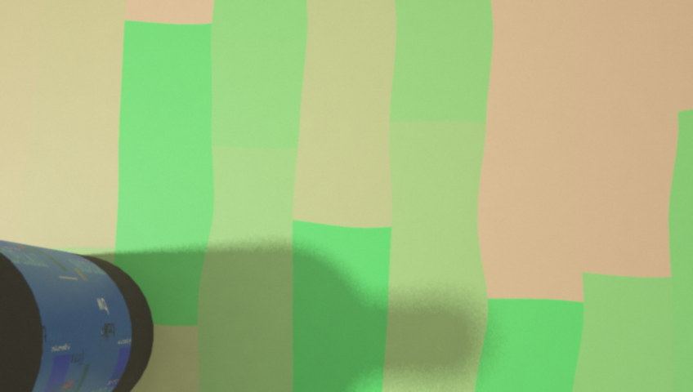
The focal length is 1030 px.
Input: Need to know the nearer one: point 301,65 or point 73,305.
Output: point 73,305
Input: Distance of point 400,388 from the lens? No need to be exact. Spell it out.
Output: forty-eight centimetres
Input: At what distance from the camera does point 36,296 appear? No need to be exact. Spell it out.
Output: thirty-four centimetres
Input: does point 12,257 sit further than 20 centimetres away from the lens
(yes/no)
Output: yes
